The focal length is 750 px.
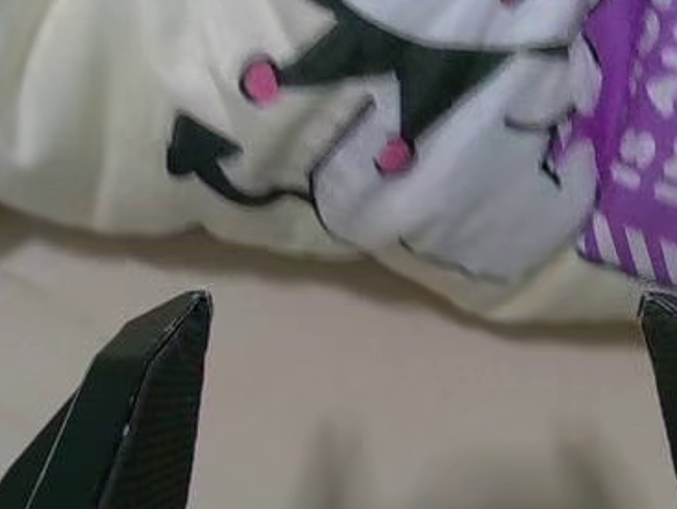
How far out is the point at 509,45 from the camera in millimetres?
179

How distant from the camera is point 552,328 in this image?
235 millimetres

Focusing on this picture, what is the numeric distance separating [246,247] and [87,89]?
0.076 m

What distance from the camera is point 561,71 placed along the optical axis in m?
0.184

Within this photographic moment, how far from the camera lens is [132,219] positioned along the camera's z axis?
0.702 feet

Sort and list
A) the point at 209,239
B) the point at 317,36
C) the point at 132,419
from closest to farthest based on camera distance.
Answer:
1. the point at 132,419
2. the point at 317,36
3. the point at 209,239

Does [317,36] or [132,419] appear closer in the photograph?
[132,419]

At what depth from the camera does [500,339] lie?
233 mm

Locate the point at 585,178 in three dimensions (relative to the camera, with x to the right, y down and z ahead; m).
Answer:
(0.065, -0.020, 0.193)

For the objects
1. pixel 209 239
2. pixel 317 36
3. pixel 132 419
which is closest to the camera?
pixel 132 419

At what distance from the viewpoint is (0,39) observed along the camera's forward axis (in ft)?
0.611

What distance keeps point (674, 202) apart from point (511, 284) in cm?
4.8

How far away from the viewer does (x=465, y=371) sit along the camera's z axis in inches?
9.01

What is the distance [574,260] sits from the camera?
0.203m

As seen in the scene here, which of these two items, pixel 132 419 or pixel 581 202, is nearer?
pixel 132 419

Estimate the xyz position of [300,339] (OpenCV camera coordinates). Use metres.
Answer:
(-0.011, 0.026, 0.232)

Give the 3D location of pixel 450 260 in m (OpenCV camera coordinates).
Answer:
(0.031, 0.001, 0.204)

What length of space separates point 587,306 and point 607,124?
0.053m

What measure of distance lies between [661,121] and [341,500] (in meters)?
0.133

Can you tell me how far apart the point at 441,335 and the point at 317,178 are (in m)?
0.073

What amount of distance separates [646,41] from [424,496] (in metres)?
0.136

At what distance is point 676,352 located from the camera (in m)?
0.101
